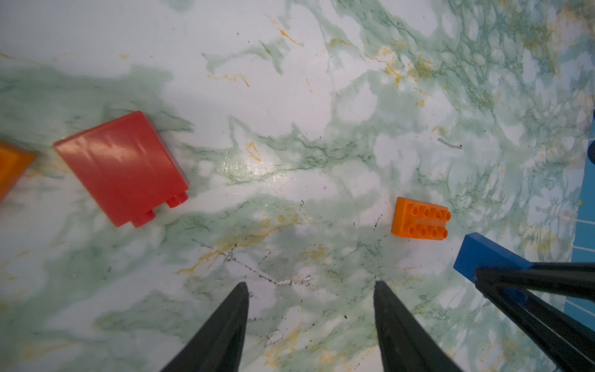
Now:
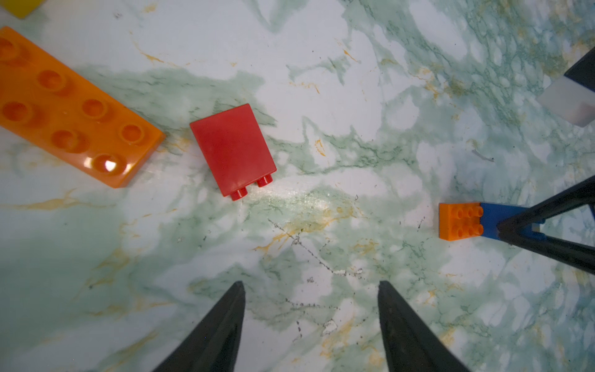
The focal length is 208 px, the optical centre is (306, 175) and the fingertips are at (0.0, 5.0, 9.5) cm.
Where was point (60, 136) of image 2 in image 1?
out of view
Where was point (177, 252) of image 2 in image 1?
[73, 289]
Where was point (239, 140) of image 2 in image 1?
[130, 156]
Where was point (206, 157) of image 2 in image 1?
[84, 182]
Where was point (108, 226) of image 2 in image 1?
out of view
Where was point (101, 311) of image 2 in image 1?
out of view
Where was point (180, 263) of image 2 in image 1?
[79, 300]
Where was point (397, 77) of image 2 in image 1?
[350, 61]
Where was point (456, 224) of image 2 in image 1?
[409, 220]
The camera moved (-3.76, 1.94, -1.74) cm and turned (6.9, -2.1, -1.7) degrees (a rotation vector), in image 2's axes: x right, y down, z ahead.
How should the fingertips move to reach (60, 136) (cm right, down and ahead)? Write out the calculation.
Same point in image 1: out of view, so can't triangulate
Depth by eye ≈ 8.8 cm
Right of the camera ≈ -10.5 cm
Down from the camera ≈ -1.5 cm
From the fingertips = (right, down, depth) - fingertips = (-10.5, -1.5, 8.8) - (0.0, 5.0, 9.5) = (-10.5, -6.5, -0.7) cm
Between the fingers? no
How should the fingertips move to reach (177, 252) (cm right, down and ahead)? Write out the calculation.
Same point in image 1: (73, 289)
Lens distortion: small
Corrected for the turn = (73, 289) rotated by (-6.9, 2.1, 1.7) degrees = (70, 311)
Parallax in x = 70 - 177 = -107 px
Pixels from centre = 70 - 306 = -236 px
Depth = (focal length * move right - pixels from centre * move ahead) / parallax = (208 * (-3.76) - (-236) * (-1.74)) / (-107) = (-782.08 - 410.64) / (-107) = -1192.72 / (-107) = 11.1 cm
Right of the camera ≈ -6.9 cm
Down from the camera ≈ 3.9 cm
From the fingertips = (right, down, depth) - fingertips = (-6.9, 3.9, 11.1) - (0.0, 5.0, 9.5) = (-6.9, -1.1, 1.6) cm
Between the fingers? no
